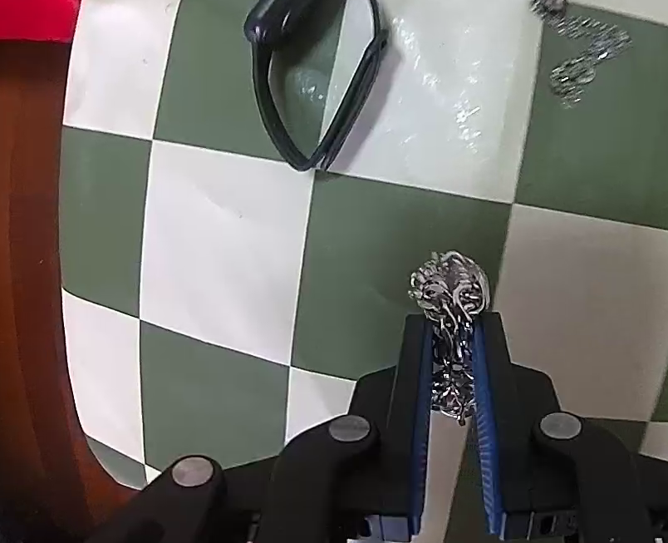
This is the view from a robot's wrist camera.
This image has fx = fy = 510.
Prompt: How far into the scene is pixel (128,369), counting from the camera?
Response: 23.3 cm.

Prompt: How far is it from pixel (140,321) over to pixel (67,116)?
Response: 10.3 cm.

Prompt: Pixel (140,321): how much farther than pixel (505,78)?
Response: 5.9 cm.

